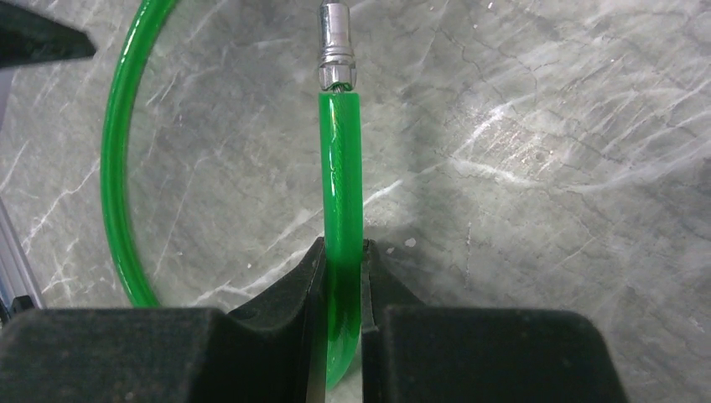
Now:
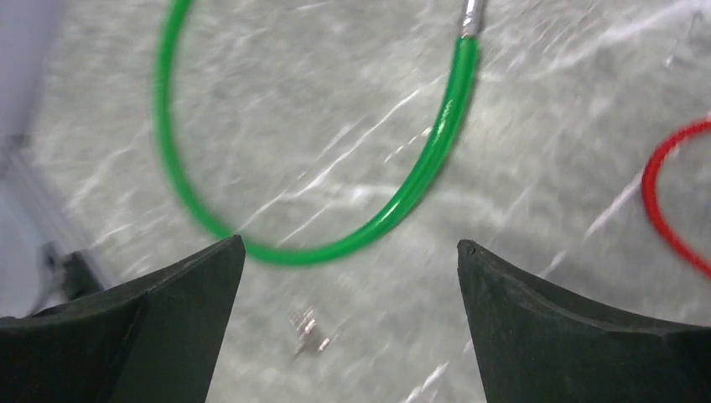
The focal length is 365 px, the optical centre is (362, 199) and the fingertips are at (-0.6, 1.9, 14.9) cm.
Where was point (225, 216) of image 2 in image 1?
[165, 295]
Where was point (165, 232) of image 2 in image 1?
[106, 296]
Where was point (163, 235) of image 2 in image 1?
[104, 300]
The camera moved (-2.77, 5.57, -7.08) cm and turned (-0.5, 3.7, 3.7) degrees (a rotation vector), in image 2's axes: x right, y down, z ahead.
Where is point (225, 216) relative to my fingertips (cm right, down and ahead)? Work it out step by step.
Same point in image 1: (165, 295)
Lens distortion: small
Without the rotation = (165, 295) rotated by (0.5, -3.7, -3.7) degrees = (141, 309)
Disparity in y = 309 − 216 = 93 px
Pixels from centre = 309 − 199 = 110 px
Depth = (focal length × move down − pixels from centre × move ahead) / disparity = (365 × 5.57 − 110 × (-7.08)) / 93 = (2033.05 − (-778.8)) / 93 = 2811.85 / 93 = 30.2 cm
Right of the camera = (x − centre x) × depth / focal length = (225 − 362) × 30.2 / 365 = -11.3 cm
Down from the camera = (y − centre y) × depth / focal length = (216 − 199) × 30.2 / 365 = 1.4 cm
Offset = (right, down, depth) − fingertips = (-11.3, 1.4, 30.2) − (-0.6, 1.9, 14.9) = (-10.7, -0.5, 15.3) cm
Between the fingers? no
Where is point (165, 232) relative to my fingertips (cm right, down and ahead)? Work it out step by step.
Same point in image 1: (106, 296)
Lens distortion: small
Without the rotation = (106, 296) rotated by (0.5, -3.7, -3.7) degrees = (77, 315)
Disparity in x = 77 − 165 = -88 px
Pixels from centre = 77 − 362 = -285 px
Depth = (focal length × move right − pixels from centre × move ahead) / disparity = (365 × (-2.77) − (-285) × (-7.08)) / (-88) = (-1011.05 − 2017.8) / (-88) = -3028.85 / (-88) = 34.4 cm
Right of the camera = (x − centre x) × depth / focal length = (165 − 362) × 34.4 / 365 = -18.6 cm
Down from the camera = (y − centre y) × depth / focal length = (232 − 199) × 34.4 / 365 = 3.1 cm
Offset = (right, down, depth) − fingertips = (-18.6, 3.1, 34.4) − (-0.6, 1.9, 14.9) = (-18.0, 1.2, 19.5) cm
Between the fingers? no
